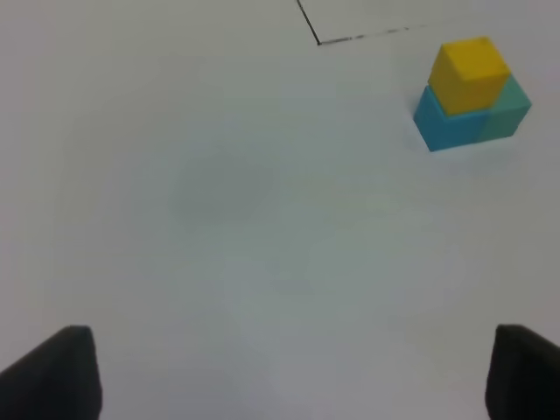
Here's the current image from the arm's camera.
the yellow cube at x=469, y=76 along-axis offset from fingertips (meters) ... 0.31
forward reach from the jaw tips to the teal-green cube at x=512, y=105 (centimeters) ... 34
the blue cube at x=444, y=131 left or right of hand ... right
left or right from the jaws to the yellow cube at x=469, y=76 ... right
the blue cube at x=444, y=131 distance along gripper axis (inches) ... 13
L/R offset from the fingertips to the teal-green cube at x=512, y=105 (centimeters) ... right: 19
